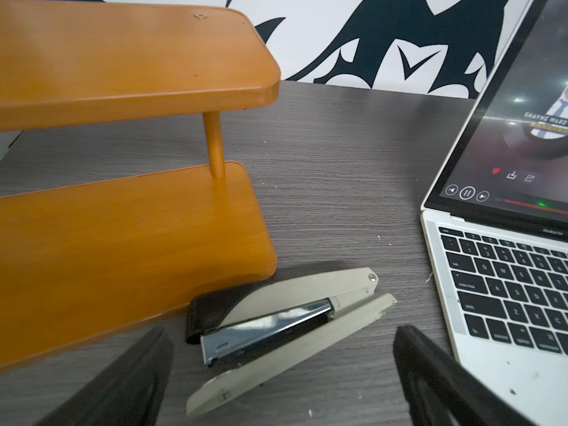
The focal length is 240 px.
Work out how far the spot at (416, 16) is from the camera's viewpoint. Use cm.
38.3 cm
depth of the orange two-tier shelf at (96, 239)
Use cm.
19.3 cm
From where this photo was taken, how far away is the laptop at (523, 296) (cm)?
23.3 cm
